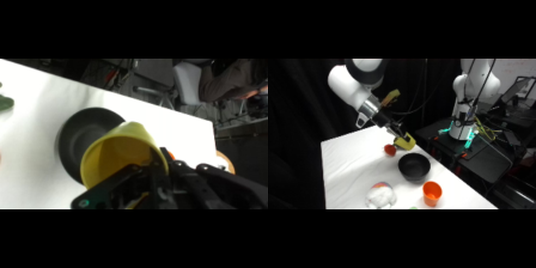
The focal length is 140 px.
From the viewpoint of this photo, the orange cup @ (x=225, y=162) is eighty-eight centimetres away.
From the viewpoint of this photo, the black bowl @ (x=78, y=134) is thirty-four centimetres away.
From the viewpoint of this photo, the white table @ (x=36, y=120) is thirty-one centimetres away.
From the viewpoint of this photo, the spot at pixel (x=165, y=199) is eight centimetres away.
